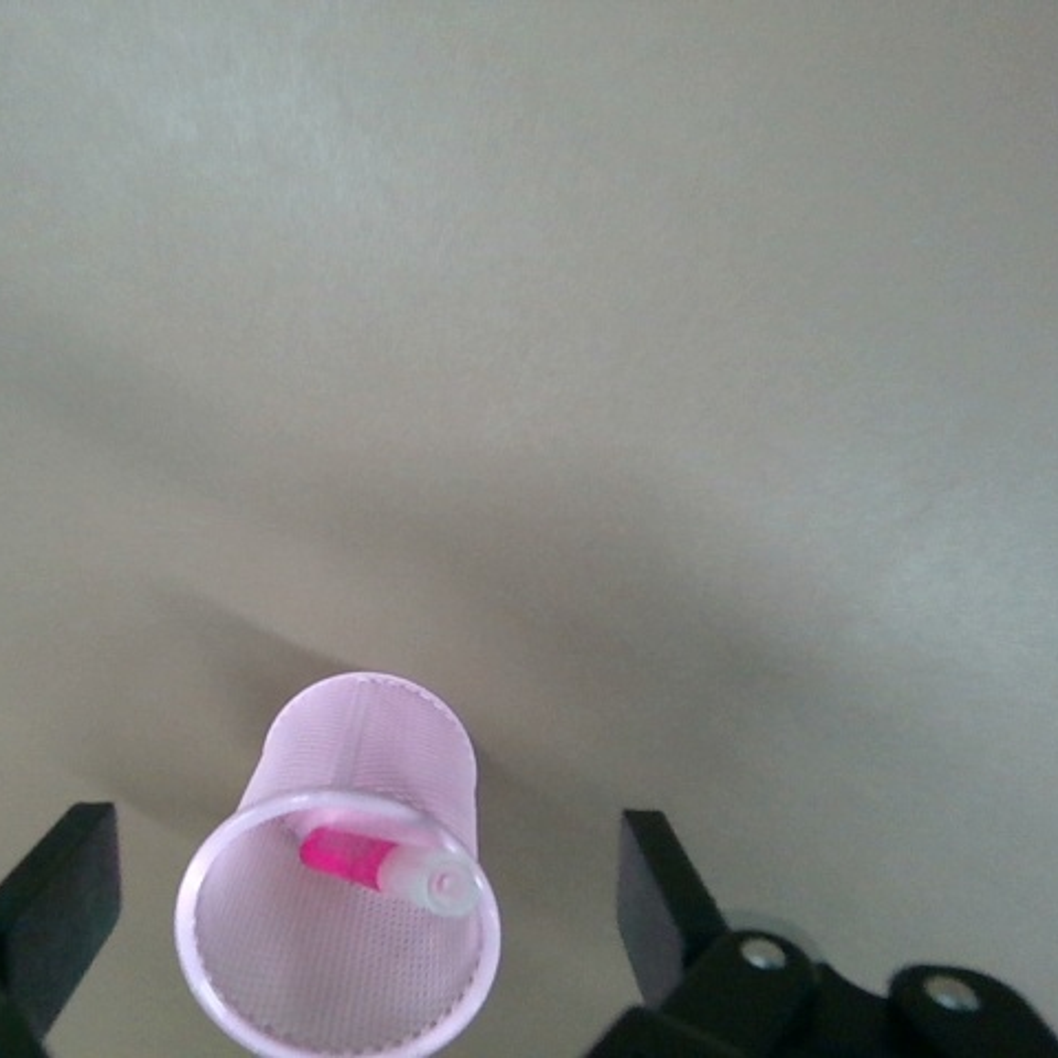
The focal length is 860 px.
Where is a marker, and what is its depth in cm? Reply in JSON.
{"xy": [355, 851], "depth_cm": 29.5}
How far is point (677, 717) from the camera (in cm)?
31.4
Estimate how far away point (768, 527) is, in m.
0.298
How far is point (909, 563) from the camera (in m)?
0.299
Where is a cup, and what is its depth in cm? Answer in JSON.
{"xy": [373, 739], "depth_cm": 26.6}
